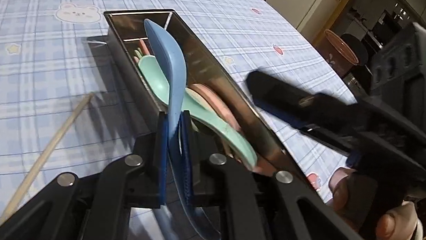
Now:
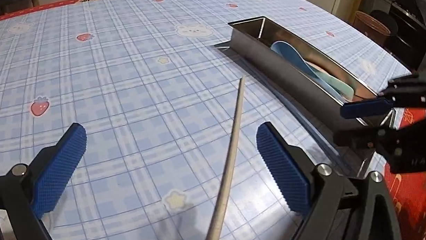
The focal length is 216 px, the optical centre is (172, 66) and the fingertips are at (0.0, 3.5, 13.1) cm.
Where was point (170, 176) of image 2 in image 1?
out of view
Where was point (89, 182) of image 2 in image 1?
out of view
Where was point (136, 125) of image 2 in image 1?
out of view
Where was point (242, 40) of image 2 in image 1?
[112, 37]
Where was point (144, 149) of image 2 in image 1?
out of view
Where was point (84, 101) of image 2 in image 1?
out of view
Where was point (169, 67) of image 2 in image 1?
[13, 60]
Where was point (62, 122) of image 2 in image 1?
out of view
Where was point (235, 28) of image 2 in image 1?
[110, 20]
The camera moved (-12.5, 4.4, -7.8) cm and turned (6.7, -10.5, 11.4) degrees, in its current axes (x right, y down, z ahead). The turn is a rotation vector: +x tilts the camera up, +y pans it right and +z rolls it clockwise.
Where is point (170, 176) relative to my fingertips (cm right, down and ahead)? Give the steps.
Match in image 1: out of view, so can't triangulate
Depth ~ 16.4 cm
Right of the camera ~ -0.1 cm
Down from the camera ~ 9.3 cm
Offset = (right, down, depth) - fingertips = (-0.1, 9.3, 16.4) - (0.0, 3.5, 13.1) = (-0.1, 5.8, 3.3) cm
Between the fingers? no
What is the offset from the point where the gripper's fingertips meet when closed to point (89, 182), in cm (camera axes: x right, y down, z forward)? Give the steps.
Match in image 1: out of view, so can't triangulate
Depth ~ 15.1 cm
Right of the camera ~ -6.9 cm
Down from the camera ~ 9.7 cm
Offset = (right, down, depth) - fingertips = (-6.9, 9.7, 15.1) - (0.0, 3.5, 13.1) = (-6.9, 6.2, 2.0) cm
Between the fingers? no
